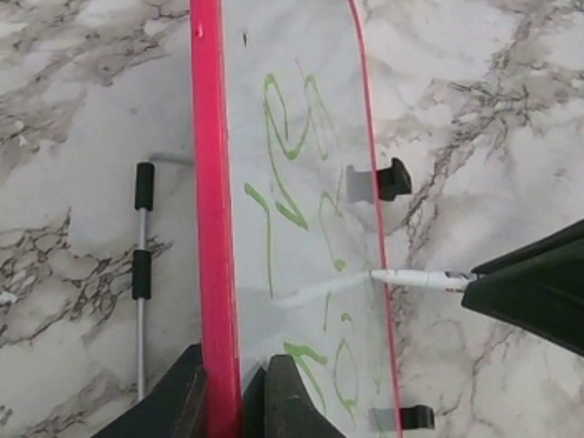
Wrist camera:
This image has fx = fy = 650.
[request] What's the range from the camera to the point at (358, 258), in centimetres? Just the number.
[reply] 29.7
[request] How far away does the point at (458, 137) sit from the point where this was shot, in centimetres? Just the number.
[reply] 49.1
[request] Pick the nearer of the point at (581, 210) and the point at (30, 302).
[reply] point at (30, 302)
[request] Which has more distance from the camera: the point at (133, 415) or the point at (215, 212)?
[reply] point at (215, 212)
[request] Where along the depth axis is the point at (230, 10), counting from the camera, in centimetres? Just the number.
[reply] 15.2
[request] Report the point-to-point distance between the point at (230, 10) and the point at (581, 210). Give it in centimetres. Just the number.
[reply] 44.5
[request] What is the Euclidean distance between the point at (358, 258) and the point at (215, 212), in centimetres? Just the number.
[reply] 17.5
